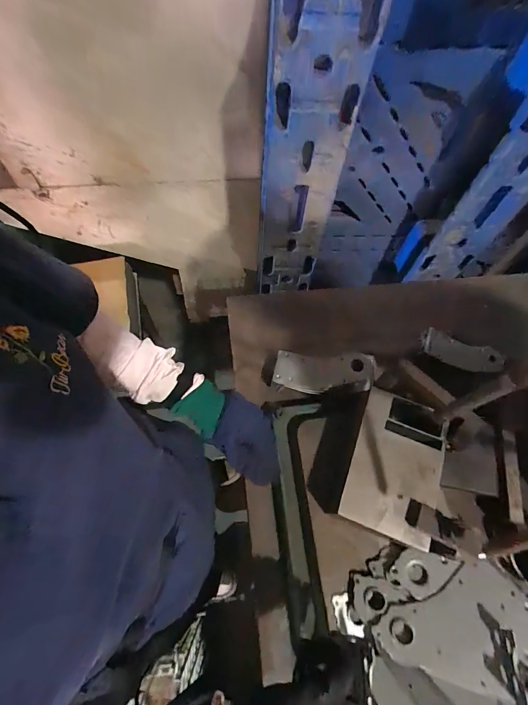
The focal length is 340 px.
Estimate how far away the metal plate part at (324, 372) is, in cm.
61.8
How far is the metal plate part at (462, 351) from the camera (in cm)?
67.9
